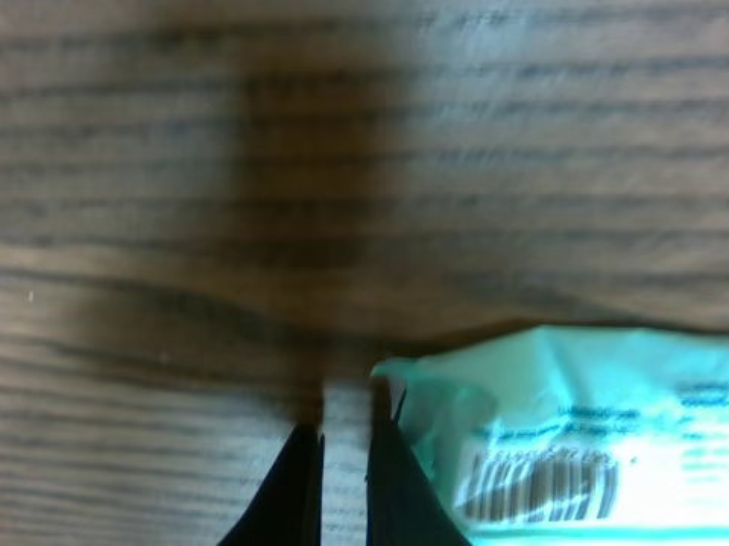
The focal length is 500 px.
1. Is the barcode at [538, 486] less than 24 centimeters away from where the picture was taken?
Yep.
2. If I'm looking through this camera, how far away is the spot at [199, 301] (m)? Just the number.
0.087
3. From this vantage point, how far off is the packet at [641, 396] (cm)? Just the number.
9.4
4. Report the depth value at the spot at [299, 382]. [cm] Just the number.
9.4
